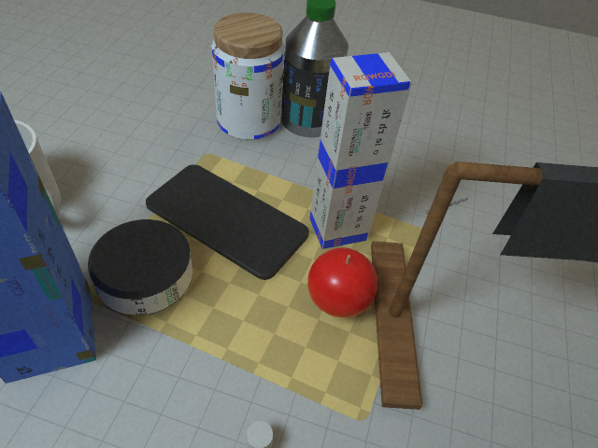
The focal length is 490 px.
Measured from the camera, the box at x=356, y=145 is 389 mm away.
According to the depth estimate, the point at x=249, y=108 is 543 mm from the camera.
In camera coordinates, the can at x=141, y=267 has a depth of 415 mm.
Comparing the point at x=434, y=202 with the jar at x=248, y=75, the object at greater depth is the jar at x=248, y=75.
